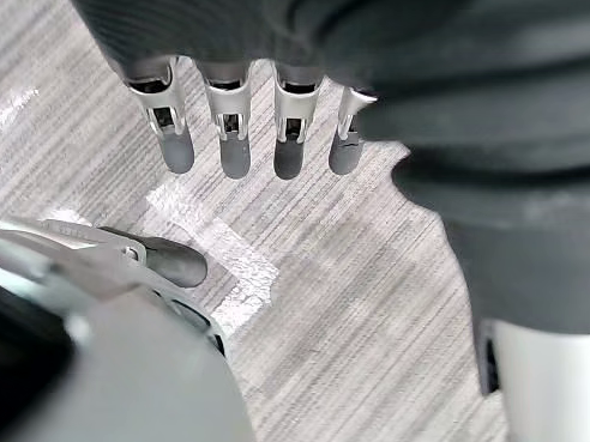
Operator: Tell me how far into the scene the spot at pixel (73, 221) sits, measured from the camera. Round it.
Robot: 51 cm
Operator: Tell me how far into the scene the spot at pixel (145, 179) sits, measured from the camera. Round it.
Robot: 53 cm
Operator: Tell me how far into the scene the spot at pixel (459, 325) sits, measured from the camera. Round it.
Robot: 64 cm
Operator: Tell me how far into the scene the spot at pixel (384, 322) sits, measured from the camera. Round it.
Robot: 61 cm
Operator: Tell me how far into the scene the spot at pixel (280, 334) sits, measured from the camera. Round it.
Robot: 58 cm
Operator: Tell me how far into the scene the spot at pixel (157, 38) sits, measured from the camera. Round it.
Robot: 6 cm
